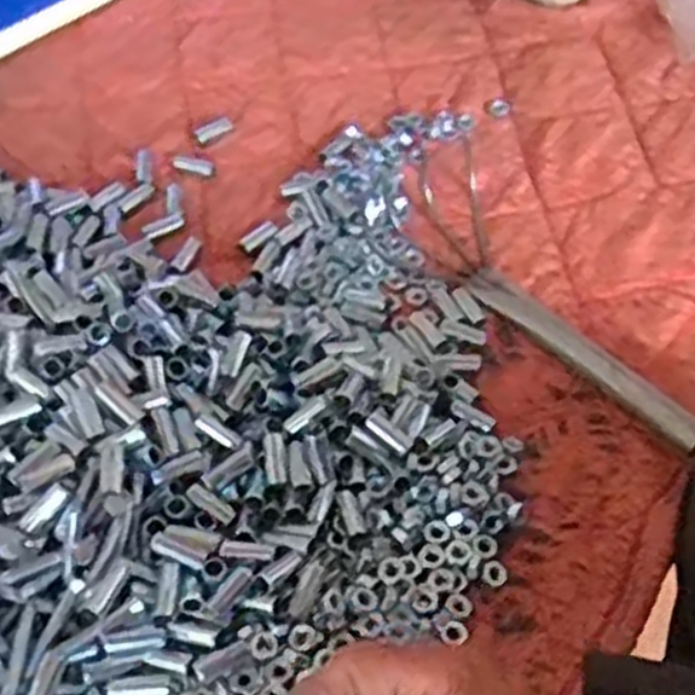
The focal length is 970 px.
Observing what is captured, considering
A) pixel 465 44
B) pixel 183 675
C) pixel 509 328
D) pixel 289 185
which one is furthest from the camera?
pixel 465 44

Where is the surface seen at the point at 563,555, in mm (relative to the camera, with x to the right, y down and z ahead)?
(137, 131, 589)

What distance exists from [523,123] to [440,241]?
14.8 cm

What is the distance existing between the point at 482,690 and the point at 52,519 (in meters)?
0.288

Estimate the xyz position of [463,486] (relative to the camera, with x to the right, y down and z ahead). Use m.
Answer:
(0.076, 0.091, 0.615)

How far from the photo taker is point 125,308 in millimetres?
663

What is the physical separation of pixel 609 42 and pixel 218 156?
34.5cm

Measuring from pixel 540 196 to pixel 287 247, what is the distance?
0.675ft

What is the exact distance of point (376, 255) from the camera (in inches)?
29.28

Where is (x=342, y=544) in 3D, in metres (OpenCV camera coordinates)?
(-0.002, 0.122, 0.588)

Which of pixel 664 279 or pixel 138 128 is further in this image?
pixel 138 128

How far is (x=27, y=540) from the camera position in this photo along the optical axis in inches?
21.97

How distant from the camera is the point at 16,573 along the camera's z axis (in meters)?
0.541

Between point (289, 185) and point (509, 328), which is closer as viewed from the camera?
point (509, 328)

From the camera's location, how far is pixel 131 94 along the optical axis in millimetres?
870

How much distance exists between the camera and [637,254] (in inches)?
29.12

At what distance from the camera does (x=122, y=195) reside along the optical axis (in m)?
0.783

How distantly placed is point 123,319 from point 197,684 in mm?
248

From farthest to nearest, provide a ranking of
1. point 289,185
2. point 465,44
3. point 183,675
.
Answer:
point 465,44
point 289,185
point 183,675

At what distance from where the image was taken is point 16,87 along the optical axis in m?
0.881

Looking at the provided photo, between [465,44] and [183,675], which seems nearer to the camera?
[183,675]

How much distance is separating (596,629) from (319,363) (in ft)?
0.805

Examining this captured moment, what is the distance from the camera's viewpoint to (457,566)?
585 mm
